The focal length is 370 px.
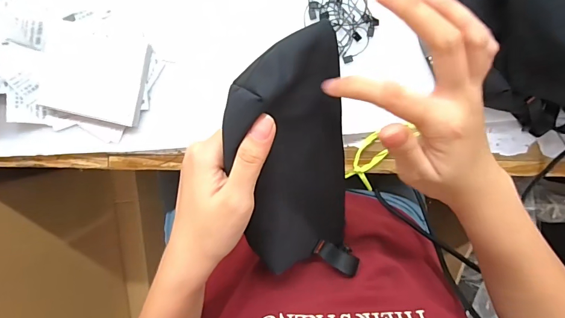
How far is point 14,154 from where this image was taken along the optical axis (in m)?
0.412

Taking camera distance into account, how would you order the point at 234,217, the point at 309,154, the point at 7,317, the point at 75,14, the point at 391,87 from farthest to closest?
the point at 7,317
the point at 75,14
the point at 309,154
the point at 234,217
the point at 391,87

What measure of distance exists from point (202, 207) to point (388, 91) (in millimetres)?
139

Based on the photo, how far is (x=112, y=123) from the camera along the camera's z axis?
0.395 m

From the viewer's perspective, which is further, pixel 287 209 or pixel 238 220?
pixel 287 209

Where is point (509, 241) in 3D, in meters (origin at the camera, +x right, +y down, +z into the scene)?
(0.174, 0.063, 0.281)

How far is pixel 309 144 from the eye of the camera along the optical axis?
267mm

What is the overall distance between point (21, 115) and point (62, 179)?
239mm

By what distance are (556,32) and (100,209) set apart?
74.8cm

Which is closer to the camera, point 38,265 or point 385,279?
point 385,279

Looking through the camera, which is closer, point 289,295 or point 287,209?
point 287,209

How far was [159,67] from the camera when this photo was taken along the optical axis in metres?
0.405

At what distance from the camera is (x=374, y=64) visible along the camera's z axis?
39.7 centimetres

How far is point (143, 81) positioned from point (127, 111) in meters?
0.036

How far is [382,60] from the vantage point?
395 millimetres

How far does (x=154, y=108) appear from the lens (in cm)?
41.1

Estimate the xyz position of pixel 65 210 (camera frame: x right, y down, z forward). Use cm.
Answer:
(-36.8, 8.7, 62.3)

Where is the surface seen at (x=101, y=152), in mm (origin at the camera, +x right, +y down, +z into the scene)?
(-205, -7, 415)

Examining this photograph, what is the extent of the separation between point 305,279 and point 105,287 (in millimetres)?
452

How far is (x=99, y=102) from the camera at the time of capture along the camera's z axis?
1.291ft

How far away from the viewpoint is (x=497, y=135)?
42.4 centimetres

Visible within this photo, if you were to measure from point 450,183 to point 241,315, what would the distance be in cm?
19.5

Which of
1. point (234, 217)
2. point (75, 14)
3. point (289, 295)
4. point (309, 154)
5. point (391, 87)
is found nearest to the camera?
point (391, 87)
